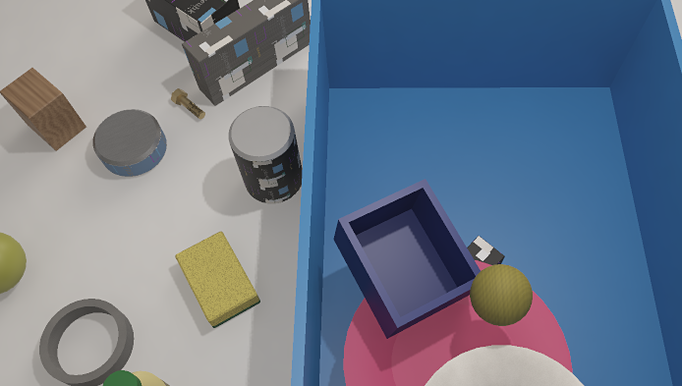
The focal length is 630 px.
Which would the camera see as farther away: the box at (187, 1) or the ball at (501, 295)?
the box
How much further away from here is the point at (371, 127) than the bin at (406, 257) (centimetres)?
approximately 16.3 cm
Find the depth of the point at (671, 196). I need it in centimetres.
approximately 67.1 cm
Tell me the distance between the point at (671, 196) and the ball at (501, 295). I need it in centimetres.
approximately 25.8 cm
I want to know how far the point at (443, 195) is from the camera. I need it in centimetres.
approximately 78.3 cm
How far is the box at (187, 1) located from the bin at (406, 257) (centimetres)?
approximately 46.1 cm
